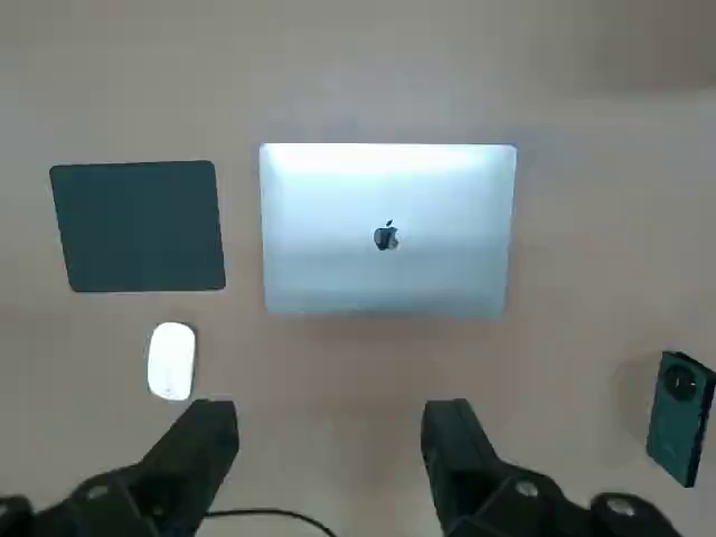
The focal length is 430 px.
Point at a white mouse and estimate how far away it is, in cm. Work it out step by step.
Location: (172, 346)
Opposite edges: (148, 359), (193, 363)
Span in pixels = √((193 - 148)² + (363 - 359)²) = 45 px
True span ≈ 5.8 cm
Depth = focal length × true span / span in pixels = 430 × 5.8 / 45 = 55.4 cm
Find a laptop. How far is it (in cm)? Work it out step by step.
Location: (376, 228)
Opposite edges: (262, 229), (510, 231)
Span in pixels = √((510 - 262)² + (231 - 229)²) = 248 px
True span ≈ 30.6 cm
Depth = focal length × true span / span in pixels = 430 × 30.6 / 248 = 53.1 cm
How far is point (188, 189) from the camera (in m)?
0.54
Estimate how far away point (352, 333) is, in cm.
57.7
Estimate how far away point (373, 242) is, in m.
0.54
